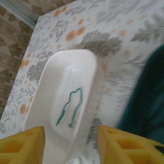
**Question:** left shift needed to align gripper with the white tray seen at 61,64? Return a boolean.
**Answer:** True

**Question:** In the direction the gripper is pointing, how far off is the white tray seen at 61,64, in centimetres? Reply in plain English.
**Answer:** Only counting the approach direction, the white tray seen at 61,64 is forward of the fingertip plane by 28 centimetres.

